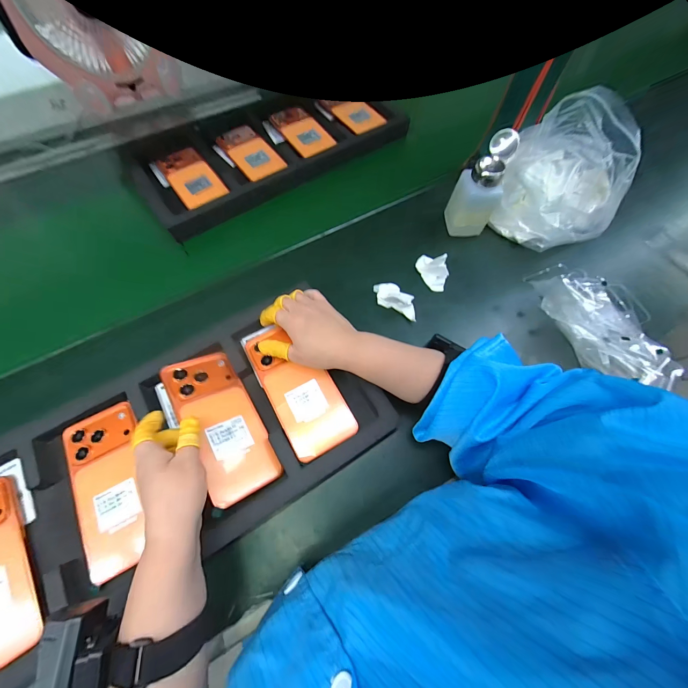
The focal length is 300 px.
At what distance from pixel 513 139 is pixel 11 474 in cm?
69.7

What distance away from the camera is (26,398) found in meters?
0.36

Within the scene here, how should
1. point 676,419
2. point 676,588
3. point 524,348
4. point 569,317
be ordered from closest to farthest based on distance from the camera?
point 676,588
point 676,419
point 569,317
point 524,348

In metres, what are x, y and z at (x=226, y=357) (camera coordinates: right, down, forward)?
(-0.142, 0.016, 0.360)

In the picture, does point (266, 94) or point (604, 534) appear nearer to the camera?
point (604, 534)

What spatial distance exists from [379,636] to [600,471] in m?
0.17

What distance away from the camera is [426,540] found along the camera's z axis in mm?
217

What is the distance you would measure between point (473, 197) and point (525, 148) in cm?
9.6

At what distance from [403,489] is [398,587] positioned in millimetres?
171

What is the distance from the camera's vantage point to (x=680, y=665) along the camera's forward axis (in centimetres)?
9.5

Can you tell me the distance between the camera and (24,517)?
30.8 centimetres

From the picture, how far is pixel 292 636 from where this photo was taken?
8.11 inches

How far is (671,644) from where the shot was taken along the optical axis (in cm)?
9.8

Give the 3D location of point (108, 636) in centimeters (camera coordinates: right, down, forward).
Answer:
(-16.7, 20.8, 21.2)

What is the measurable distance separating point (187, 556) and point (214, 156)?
60.6 centimetres

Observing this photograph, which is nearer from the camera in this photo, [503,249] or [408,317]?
[408,317]

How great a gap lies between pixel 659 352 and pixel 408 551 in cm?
42.3

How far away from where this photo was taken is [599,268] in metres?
0.72

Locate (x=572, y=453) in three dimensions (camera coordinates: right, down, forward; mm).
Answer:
(152, 73, 198)

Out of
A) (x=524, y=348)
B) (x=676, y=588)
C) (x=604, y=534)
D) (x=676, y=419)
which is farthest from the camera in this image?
(x=524, y=348)

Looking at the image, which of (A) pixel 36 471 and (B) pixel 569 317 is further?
(B) pixel 569 317

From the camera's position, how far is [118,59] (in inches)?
22.89

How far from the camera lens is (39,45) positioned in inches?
18.93
